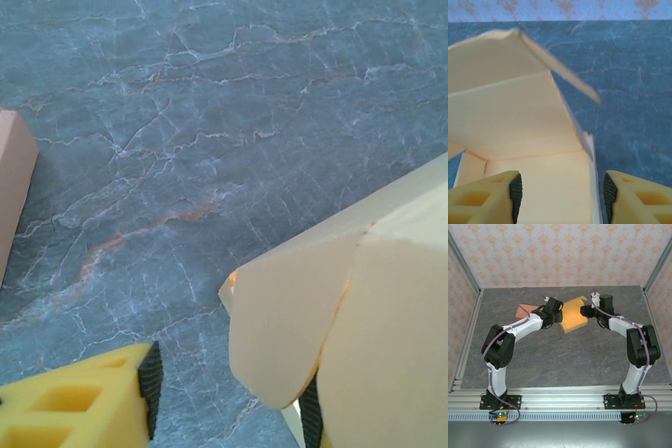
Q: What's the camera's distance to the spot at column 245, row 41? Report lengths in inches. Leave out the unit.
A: 9.5
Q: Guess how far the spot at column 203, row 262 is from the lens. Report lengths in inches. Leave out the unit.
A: 7.8
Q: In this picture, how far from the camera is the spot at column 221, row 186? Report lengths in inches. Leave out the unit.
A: 8.3
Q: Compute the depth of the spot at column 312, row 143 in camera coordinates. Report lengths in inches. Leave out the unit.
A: 9.0
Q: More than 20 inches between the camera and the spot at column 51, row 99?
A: Nope.
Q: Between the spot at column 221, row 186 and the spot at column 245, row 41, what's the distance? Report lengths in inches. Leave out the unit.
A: 4.1
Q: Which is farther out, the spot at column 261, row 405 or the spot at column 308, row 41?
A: spot at column 308, row 41
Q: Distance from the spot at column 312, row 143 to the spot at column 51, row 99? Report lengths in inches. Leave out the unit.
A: 6.2
